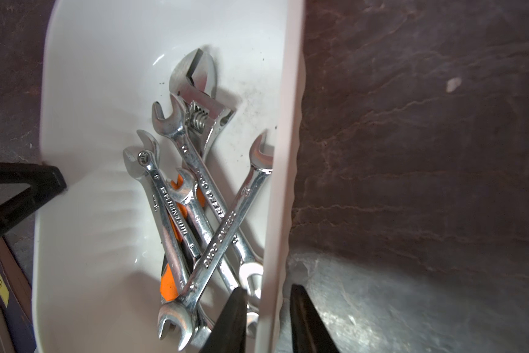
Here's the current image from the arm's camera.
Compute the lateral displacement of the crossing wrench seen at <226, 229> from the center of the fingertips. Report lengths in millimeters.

left by 27 mm

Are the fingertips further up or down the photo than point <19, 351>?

up

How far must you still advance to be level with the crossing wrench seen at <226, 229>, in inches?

approximately 2.0 in

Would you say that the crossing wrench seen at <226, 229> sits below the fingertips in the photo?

no

